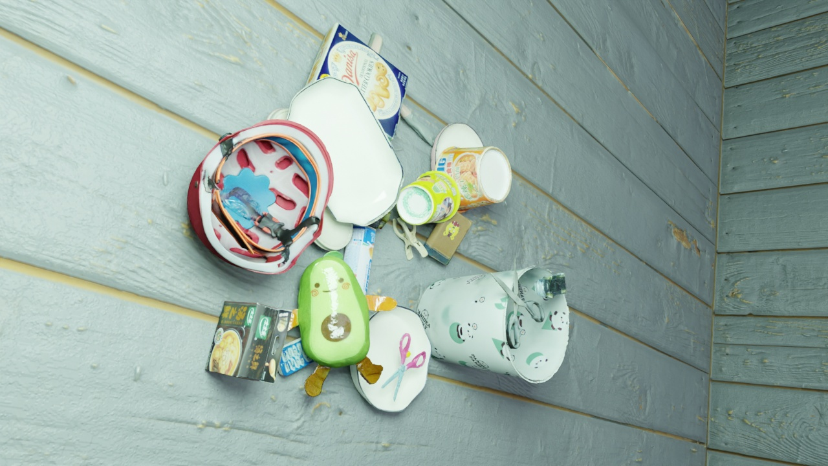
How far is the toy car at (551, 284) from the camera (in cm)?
116.2
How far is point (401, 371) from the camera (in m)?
1.16
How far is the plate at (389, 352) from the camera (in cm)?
117.9
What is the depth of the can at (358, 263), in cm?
113.0
